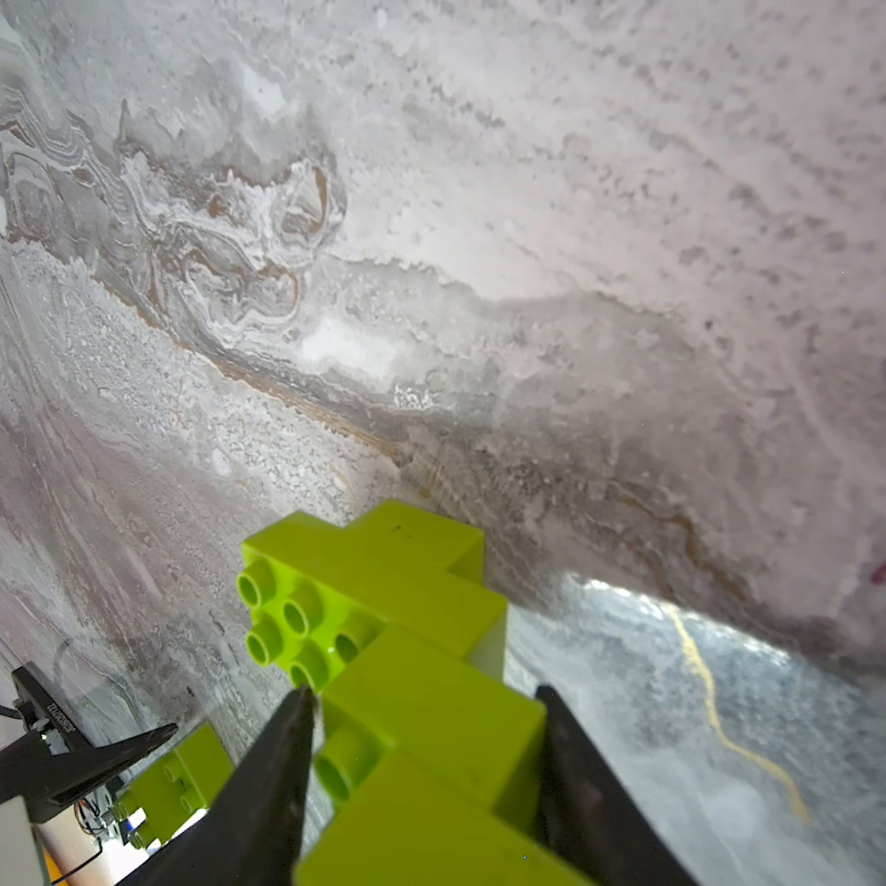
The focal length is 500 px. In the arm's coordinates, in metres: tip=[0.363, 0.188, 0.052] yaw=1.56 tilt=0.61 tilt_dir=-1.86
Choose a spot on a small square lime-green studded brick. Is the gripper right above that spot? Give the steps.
Small square lime-green studded brick: pixel (410, 699)
Going straight down, the gripper lands at: (508, 599)
Gap right in the image ~ 0.006 m (measured parallel to the ground, though from here the point appears left of the landing spot)
Gap up in the image ~ 0.015 m (measured parallel to the ground, though from here the point appears below the landing spot)
Image right, in the arm's axes = (cos(yaw), sin(yaw)) = (cos(1.56), sin(1.56)) = (0.011, 1.000)
Image up, in the arm's axes = (-sin(yaw), cos(yaw)) = (-1.000, 0.011)
Move = gap right * image right + gap up * image up = 0.006 * (0.011, 1.000) + 0.015 * (-1.000, 0.011) = (-0.015, 0.006) m
Target = tip + move = (0.363, 0.188) + (-0.015, 0.006) = (0.348, 0.194) m
Length of the move = sqrt((-0.015)**2 + 0.006**2) = 0.016 m
Lined up (within 0.02 m)? 0.016 < 0.02, so yes
